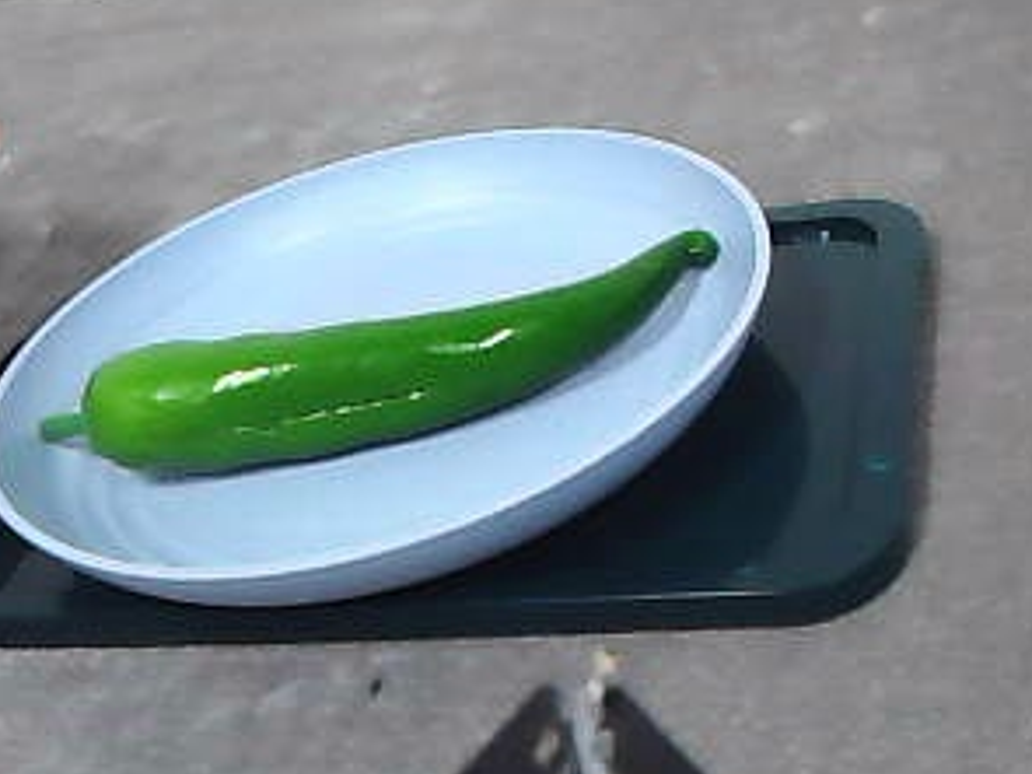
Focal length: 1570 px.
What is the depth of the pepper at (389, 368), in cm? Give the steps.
True span ≈ 15.2 cm
Edges: (45, 440), (648, 314)
Span in the image = √((648 - 45)² + (440 - 314)²) = 616 px
Distance from the camera = focal length × true span / span in the image = 1570 × 15.2 / 616 = 38.7 cm
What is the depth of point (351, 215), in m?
0.46
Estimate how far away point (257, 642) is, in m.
0.35
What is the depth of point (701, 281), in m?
0.40
